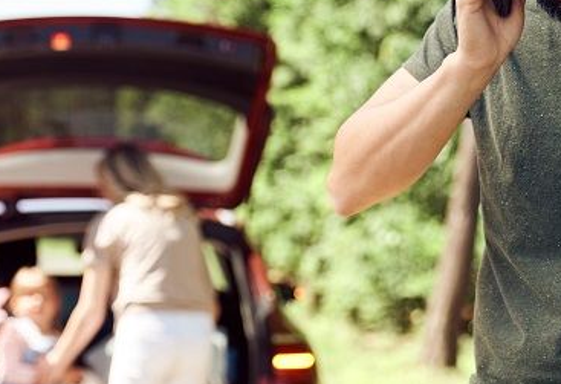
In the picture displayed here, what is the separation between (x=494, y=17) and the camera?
180cm

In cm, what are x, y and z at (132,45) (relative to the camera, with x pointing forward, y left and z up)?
(621, 69, 68)

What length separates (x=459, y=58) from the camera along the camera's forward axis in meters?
1.80

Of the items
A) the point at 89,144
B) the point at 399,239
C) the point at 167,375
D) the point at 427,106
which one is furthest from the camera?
the point at 399,239

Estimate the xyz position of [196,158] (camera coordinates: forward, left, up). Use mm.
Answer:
(6652, 421, 167)

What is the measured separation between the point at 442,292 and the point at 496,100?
11.1m

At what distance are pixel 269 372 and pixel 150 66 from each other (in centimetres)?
163

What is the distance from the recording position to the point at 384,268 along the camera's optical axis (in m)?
15.8

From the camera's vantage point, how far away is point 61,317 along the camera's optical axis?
7.64 meters

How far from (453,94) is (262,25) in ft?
84.8

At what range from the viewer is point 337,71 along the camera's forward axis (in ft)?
57.7

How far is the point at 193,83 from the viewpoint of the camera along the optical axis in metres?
6.67

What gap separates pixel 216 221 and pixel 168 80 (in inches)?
30.3

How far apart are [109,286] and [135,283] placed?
24cm

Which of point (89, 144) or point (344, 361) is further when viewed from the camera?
point (344, 361)

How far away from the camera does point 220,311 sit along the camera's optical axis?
7252mm

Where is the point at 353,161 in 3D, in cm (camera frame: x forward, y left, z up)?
(197, -11, 4)

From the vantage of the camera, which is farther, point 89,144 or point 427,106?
point 89,144

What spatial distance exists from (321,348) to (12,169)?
9111 mm

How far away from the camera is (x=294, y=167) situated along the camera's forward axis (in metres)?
21.2

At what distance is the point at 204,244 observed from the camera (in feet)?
20.5

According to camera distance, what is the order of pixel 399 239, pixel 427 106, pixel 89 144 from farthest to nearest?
pixel 399 239
pixel 89 144
pixel 427 106

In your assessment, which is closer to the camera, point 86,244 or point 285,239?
point 86,244
